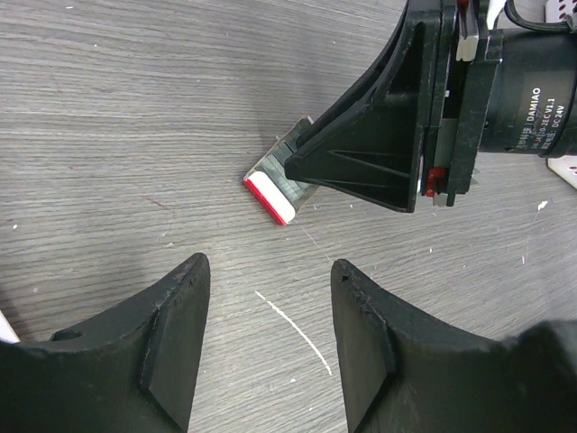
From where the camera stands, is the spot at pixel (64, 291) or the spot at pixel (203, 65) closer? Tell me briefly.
Closer: the spot at pixel (64, 291)
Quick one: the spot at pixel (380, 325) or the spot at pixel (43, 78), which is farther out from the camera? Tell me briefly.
The spot at pixel (43, 78), I'd say.
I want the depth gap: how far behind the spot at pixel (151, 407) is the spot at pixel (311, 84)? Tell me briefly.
20.9 cm.
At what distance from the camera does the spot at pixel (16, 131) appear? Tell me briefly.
17.6 cm, roughly.
